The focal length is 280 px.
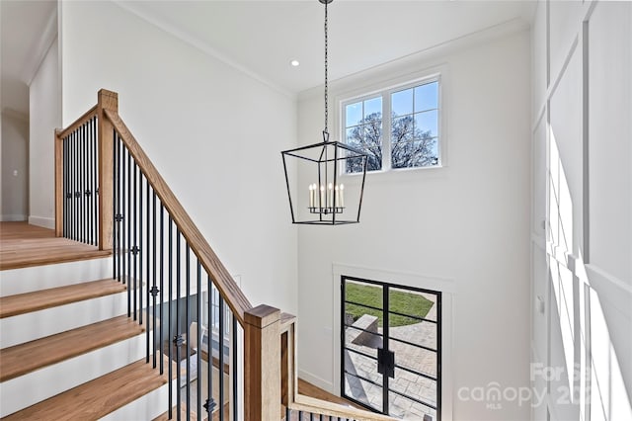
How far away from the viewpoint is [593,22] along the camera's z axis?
1.13m

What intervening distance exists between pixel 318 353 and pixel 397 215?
2699 mm

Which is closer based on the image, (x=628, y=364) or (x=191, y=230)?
(x=628, y=364)

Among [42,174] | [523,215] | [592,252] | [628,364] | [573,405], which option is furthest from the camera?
[42,174]

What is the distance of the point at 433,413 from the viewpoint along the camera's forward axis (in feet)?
12.4

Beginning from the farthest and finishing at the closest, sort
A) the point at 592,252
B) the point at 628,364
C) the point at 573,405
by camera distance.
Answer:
the point at 573,405 > the point at 592,252 > the point at 628,364

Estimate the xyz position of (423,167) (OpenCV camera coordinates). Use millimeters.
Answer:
(1483, -595, 3924)

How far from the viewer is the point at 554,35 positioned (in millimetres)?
1897

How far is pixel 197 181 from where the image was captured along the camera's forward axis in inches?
140

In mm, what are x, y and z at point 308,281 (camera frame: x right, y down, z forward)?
(-132, 1255, 5039)

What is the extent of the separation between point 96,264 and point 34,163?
3667 mm

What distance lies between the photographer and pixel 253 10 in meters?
2.95

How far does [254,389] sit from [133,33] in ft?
11.9

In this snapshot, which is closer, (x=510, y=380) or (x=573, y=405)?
(x=573, y=405)

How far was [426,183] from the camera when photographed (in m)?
3.86

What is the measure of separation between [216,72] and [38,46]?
238 centimetres

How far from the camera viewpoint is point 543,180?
7.90ft

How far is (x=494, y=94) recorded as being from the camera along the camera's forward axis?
3357 millimetres

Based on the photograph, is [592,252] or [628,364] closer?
[628,364]

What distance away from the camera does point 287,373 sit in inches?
43.9

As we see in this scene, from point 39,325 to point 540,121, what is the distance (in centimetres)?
388

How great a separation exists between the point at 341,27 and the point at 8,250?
3559mm

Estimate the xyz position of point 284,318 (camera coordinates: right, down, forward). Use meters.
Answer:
(-0.12, 0.43, 1.12)
